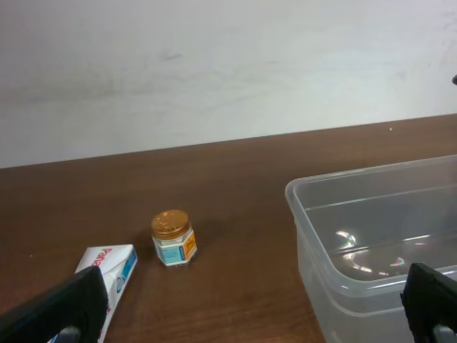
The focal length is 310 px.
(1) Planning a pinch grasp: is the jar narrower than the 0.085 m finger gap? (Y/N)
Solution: Y.
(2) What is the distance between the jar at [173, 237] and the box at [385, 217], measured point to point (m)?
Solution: roughly 0.220 m
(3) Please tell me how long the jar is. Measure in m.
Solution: Roughly 0.057 m at its longest.
